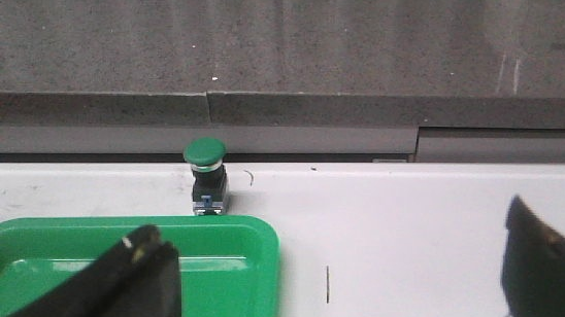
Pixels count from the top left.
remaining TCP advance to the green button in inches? About 13.0 in.
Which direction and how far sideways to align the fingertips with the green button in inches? Left 4.7 in.
